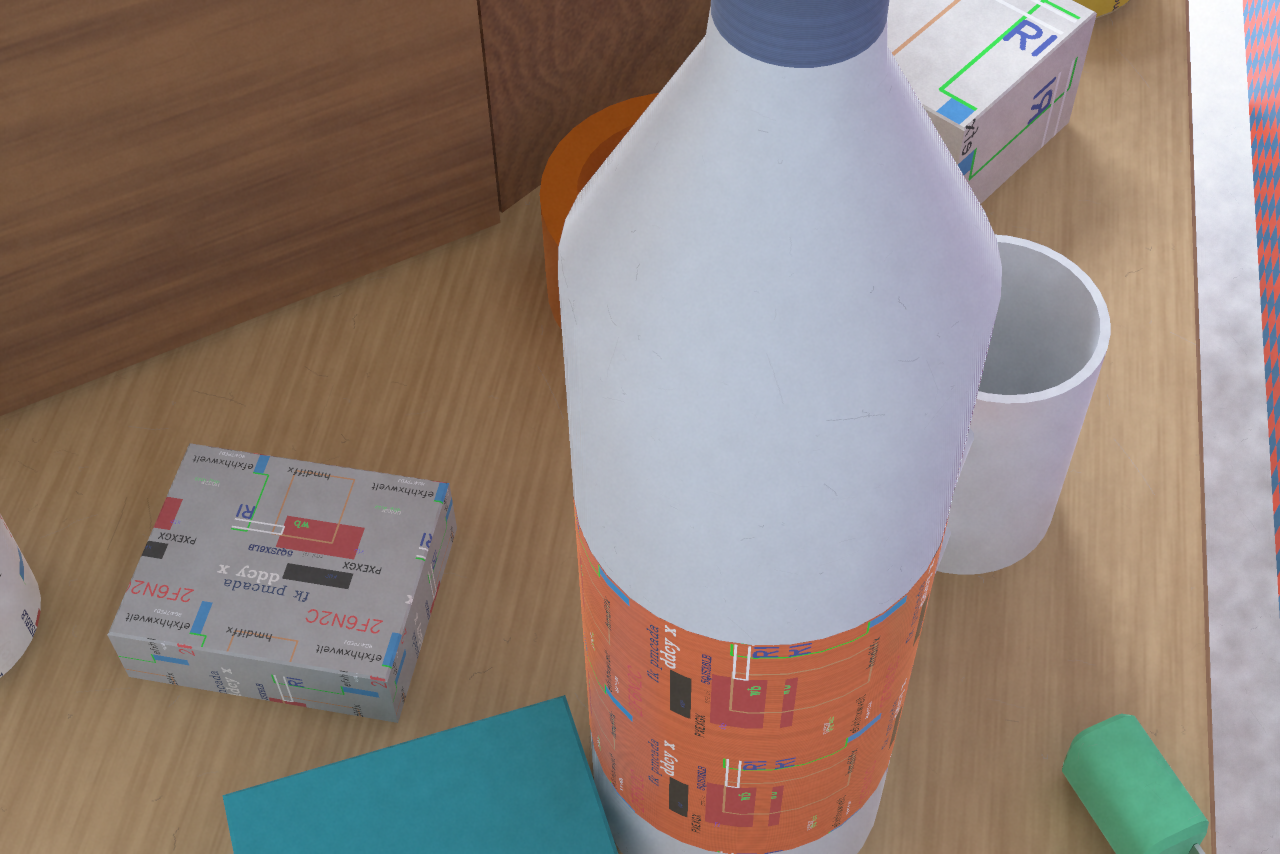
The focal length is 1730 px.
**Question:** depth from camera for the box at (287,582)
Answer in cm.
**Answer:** 53.9

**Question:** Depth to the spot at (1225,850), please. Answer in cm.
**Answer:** 146.9

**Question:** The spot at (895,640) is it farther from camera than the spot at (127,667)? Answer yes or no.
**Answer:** No

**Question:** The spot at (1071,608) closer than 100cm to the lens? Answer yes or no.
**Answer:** Yes

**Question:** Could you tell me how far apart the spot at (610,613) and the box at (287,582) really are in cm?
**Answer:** 17.0

